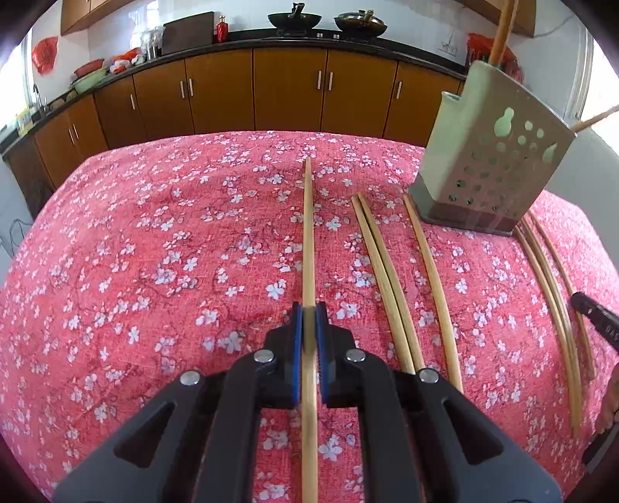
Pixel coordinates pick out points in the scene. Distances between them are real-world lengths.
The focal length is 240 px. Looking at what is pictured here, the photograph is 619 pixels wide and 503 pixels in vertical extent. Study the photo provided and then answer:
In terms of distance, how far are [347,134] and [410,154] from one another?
3.773ft

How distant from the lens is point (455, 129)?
0.425 ft

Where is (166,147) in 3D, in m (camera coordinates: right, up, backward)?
(-0.182, 0.135, -0.245)

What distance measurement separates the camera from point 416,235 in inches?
6.70

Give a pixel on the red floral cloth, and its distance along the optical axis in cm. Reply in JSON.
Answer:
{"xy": [154, 271], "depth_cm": 13.5}

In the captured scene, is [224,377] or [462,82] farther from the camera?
[462,82]

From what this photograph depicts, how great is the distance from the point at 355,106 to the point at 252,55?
2.040 ft

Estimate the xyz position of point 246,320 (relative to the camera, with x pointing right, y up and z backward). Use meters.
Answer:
(-0.033, -0.037, -0.123)

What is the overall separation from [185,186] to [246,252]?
0.100 metres

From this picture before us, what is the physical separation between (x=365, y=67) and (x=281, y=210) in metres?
1.227

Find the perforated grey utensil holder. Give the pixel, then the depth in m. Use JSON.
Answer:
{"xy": [491, 154], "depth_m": 0.126}

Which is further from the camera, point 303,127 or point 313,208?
point 303,127

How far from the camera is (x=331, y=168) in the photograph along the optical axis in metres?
0.219

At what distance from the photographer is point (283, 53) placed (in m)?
0.870

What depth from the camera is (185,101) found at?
3.326 ft

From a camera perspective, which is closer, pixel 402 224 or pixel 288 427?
pixel 288 427

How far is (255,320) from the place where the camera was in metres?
0.123

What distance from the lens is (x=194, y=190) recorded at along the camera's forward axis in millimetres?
187

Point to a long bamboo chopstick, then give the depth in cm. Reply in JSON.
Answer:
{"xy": [308, 231], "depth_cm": 16.2}

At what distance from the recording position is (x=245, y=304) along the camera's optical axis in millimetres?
128
